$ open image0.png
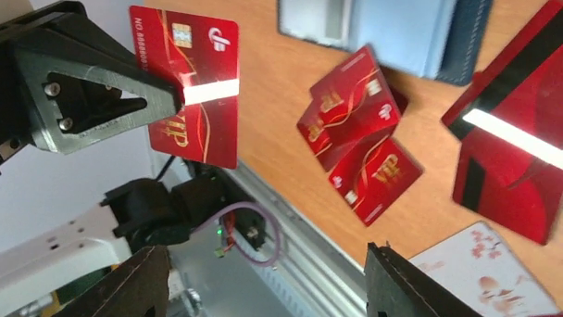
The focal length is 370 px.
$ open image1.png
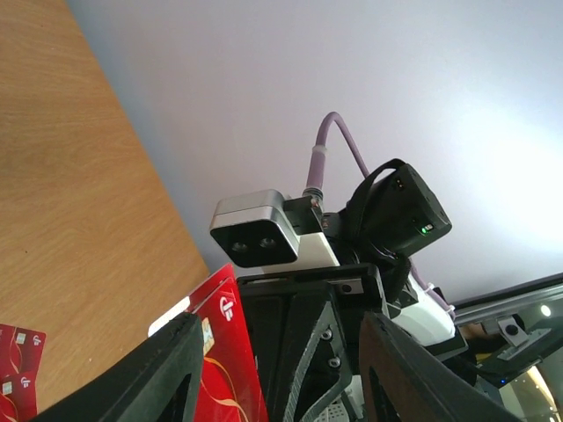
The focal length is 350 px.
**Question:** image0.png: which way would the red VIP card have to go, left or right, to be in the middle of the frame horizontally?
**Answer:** right

